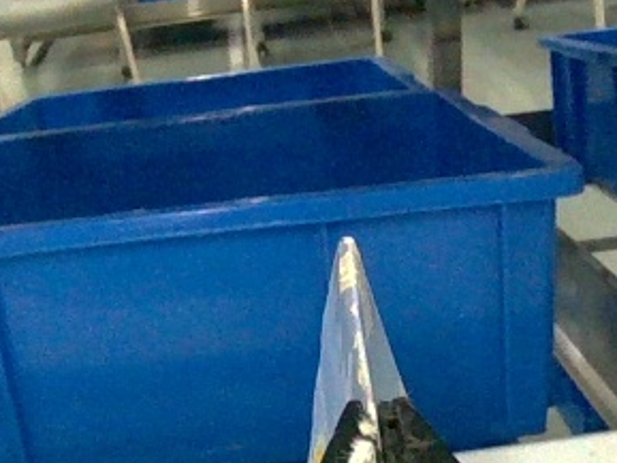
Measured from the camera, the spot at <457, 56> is 111 cm away.
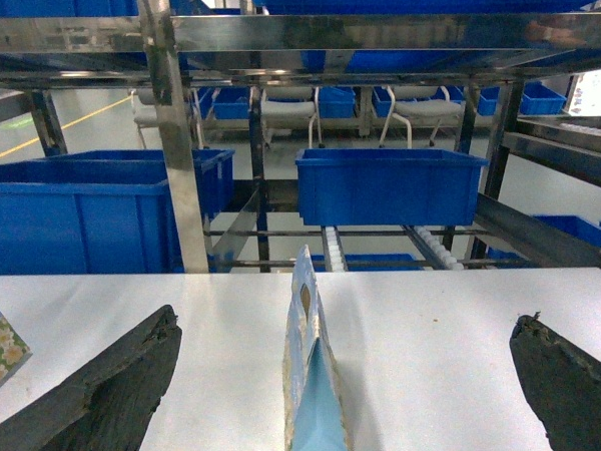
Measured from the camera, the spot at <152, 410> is 9 cm away.
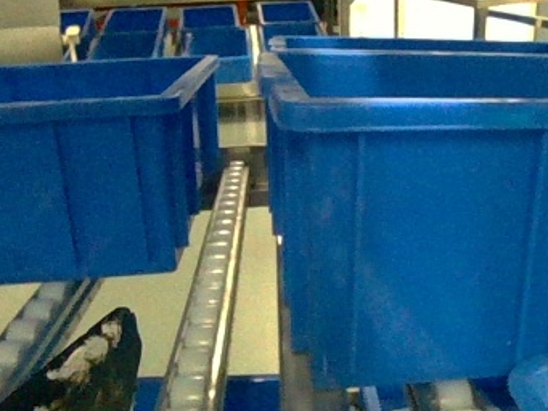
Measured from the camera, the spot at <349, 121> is 32 cm away.
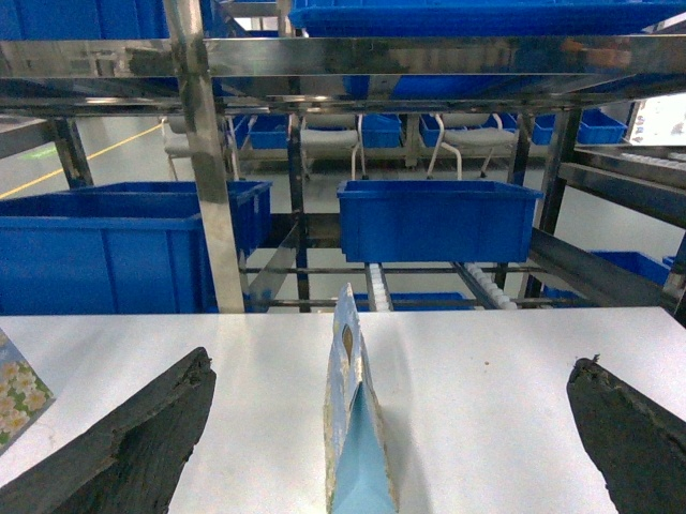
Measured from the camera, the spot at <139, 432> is 7 cm away.
